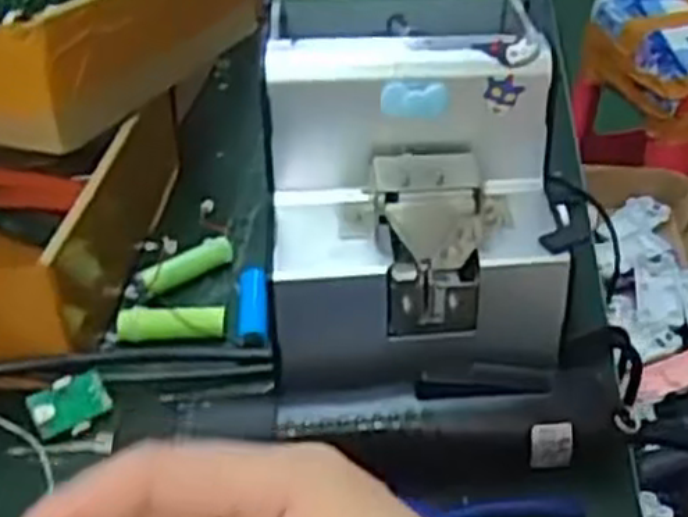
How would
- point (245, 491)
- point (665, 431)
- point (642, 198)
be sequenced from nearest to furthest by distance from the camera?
point (245, 491), point (665, 431), point (642, 198)

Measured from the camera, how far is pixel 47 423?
445mm

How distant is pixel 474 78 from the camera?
409 mm

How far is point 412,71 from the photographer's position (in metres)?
0.41

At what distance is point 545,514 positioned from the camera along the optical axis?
394 mm

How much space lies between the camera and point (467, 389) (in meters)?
0.40

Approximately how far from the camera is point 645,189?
1.07 meters

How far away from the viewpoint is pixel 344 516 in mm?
276

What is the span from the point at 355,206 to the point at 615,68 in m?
1.07

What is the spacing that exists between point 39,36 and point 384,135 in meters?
0.17

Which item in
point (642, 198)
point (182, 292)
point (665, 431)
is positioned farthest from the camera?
point (642, 198)

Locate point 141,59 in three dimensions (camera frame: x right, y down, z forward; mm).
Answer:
(-108, -107, 538)

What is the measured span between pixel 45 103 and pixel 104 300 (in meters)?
0.10

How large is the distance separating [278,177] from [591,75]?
1116 millimetres

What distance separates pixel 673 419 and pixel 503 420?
0.47 meters

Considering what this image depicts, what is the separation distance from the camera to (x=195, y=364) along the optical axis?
470 millimetres

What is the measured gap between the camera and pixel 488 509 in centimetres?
39.2

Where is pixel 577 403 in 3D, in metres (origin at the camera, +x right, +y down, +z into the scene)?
(0.096, 0.060, 0.403)

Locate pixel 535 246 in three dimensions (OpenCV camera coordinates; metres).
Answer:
(0.079, -0.005, 0.402)

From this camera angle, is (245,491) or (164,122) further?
(164,122)

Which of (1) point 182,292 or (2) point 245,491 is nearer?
(2) point 245,491

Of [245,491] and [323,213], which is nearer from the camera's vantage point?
[245,491]

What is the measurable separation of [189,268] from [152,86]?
10.7cm
